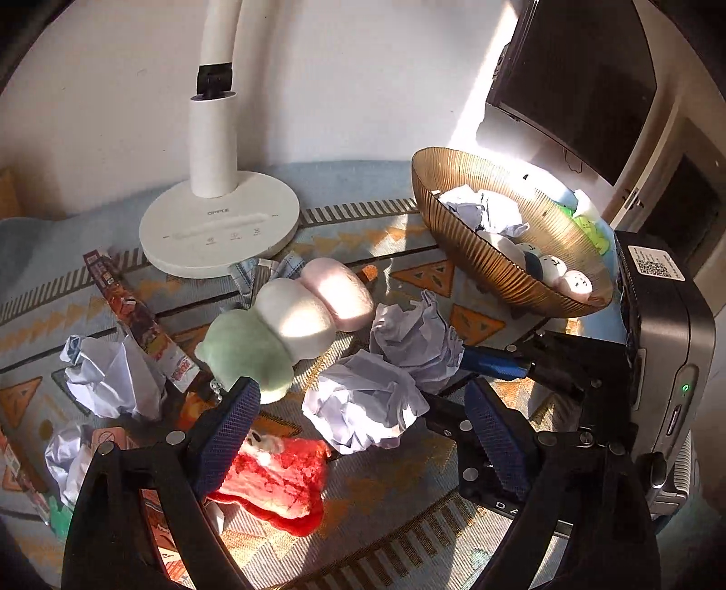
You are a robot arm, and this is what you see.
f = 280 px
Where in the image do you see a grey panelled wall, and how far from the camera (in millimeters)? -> no grey panelled wall in this image
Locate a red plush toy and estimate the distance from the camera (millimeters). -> (271, 475), 105 mm
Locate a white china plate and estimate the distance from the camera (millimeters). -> no white china plate visible
